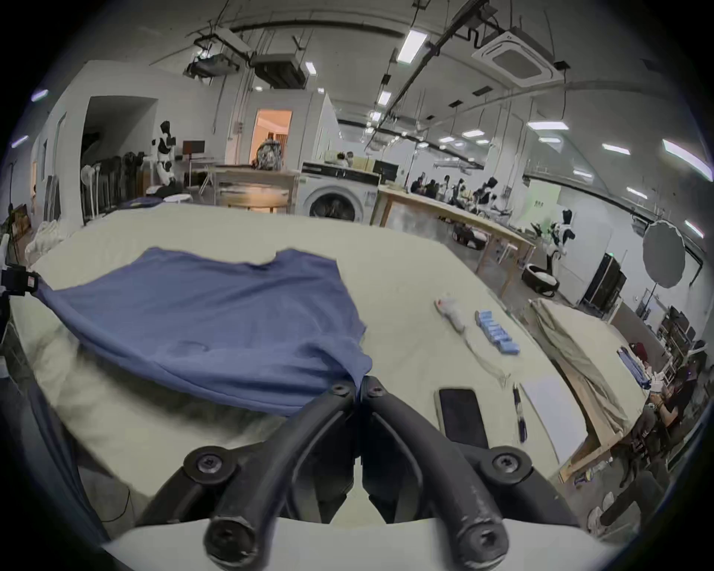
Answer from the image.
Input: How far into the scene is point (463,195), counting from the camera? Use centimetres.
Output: about 569.3 centimetres
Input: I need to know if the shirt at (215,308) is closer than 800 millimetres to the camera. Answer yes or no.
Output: yes
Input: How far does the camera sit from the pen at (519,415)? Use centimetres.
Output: about 26.2 centimetres
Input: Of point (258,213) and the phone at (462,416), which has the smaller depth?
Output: the phone at (462,416)
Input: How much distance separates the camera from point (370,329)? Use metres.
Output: about 0.411 metres
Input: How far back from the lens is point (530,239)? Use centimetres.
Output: about 338.2 centimetres
